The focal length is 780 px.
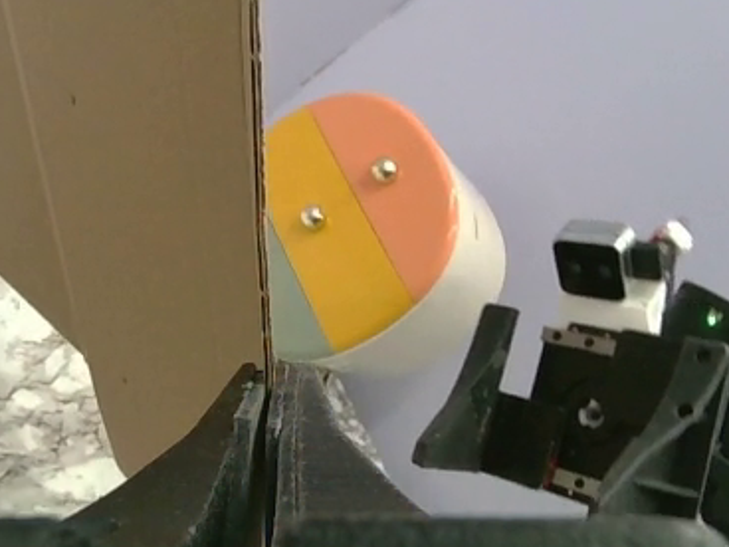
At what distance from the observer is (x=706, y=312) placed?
48.4 centimetres

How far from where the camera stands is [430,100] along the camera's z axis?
3.111ft

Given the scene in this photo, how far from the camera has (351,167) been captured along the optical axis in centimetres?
67.6

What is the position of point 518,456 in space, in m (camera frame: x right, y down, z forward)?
(0.088, 0.106, 0.453)

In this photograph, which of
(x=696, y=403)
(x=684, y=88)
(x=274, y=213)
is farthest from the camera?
(x=684, y=88)

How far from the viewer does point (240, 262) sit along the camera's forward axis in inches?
6.22

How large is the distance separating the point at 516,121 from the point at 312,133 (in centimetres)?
30.0

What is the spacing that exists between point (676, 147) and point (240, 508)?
83.4 cm

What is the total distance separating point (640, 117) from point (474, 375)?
0.512 m

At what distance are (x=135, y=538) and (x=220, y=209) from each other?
0.093 metres

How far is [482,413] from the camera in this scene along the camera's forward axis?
17.71 inches

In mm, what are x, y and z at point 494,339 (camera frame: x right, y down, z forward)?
(75, 39, 461)

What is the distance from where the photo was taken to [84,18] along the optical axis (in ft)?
0.496

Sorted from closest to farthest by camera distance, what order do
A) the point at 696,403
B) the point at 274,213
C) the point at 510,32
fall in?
the point at 696,403 < the point at 274,213 < the point at 510,32

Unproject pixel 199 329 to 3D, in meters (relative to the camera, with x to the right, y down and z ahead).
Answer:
(-0.038, 0.013, 0.177)

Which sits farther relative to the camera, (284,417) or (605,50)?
(605,50)

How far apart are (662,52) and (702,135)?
0.101m

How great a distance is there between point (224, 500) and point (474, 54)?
907 millimetres

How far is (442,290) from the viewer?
64.5 centimetres

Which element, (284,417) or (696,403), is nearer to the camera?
(284,417)

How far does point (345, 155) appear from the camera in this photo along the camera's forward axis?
2.232 feet

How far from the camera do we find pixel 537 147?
2.911 ft
